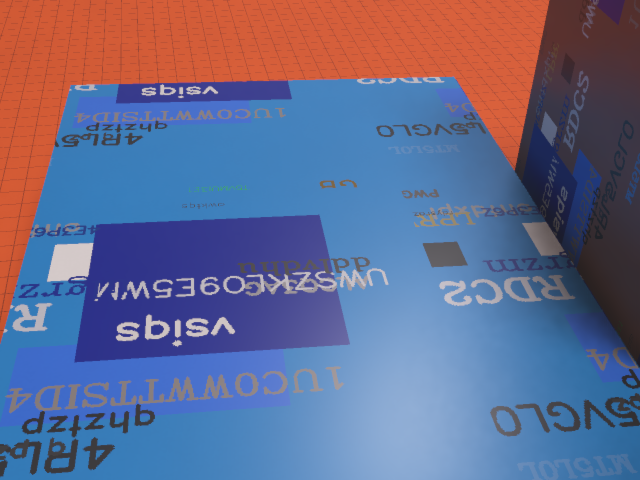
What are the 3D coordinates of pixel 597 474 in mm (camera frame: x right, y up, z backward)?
(55, -47, -161)

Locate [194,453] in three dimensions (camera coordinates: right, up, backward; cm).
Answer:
(-2.5, -4.3, -16.2)

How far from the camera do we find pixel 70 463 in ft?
0.521

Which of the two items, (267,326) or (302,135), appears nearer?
(267,326)

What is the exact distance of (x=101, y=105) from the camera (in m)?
0.285

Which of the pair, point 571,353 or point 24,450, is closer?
point 24,450

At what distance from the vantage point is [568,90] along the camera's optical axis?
0.227 m

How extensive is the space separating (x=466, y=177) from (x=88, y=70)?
0.697 feet

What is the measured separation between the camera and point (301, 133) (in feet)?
0.896

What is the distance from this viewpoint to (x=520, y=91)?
0.383 meters

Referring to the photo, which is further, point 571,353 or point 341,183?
point 341,183

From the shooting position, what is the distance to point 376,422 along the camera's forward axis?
17.0 centimetres

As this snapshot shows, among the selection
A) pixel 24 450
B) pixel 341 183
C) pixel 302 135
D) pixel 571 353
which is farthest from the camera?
pixel 302 135

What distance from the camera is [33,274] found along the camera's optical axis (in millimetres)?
206

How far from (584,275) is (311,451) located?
0.099 m

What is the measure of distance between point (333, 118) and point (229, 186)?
2.24 inches

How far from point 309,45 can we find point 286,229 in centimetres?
21.6

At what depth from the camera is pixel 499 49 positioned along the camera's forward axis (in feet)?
1.392

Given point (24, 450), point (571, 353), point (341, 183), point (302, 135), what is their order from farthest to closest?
point (302, 135) > point (341, 183) > point (571, 353) > point (24, 450)

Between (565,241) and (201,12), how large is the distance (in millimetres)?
289

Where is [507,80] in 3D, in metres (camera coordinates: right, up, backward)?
(0.091, 0.077, -0.393)

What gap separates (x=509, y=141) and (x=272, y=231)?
154 mm

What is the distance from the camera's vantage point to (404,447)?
0.165 metres
